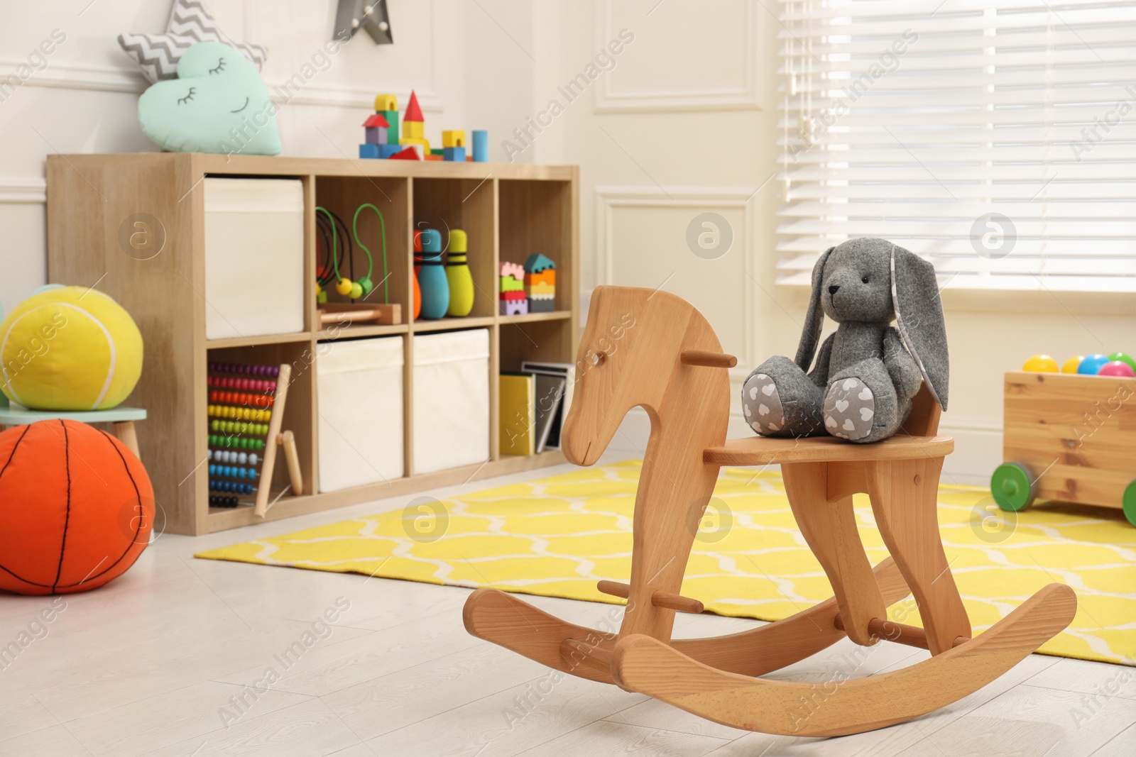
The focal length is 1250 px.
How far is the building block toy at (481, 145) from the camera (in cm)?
368.3
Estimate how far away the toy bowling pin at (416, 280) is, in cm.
353.3
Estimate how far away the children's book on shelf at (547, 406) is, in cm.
389.3
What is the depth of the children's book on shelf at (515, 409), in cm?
378.7
